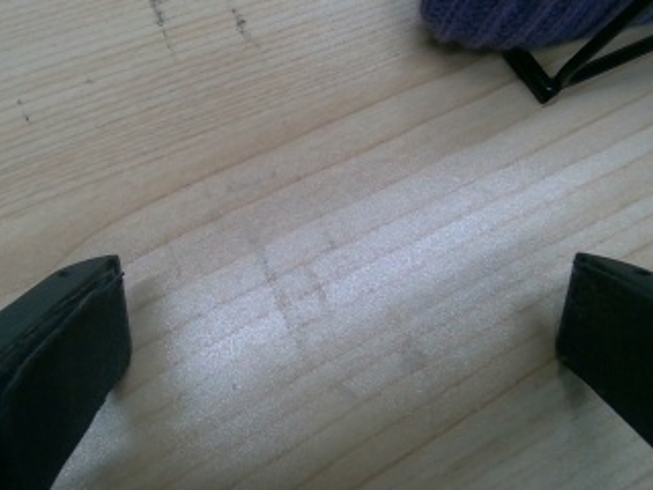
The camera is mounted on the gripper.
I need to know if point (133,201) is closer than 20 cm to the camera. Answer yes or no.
Yes
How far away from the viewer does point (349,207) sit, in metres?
Approximately 0.107 m
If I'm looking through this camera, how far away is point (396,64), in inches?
Approximately 4.8 in
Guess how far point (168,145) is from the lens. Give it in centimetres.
Approximately 11.0 cm
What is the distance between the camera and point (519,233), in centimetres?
Approximately 10.8 cm
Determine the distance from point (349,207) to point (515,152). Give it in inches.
Approximately 1.8 in
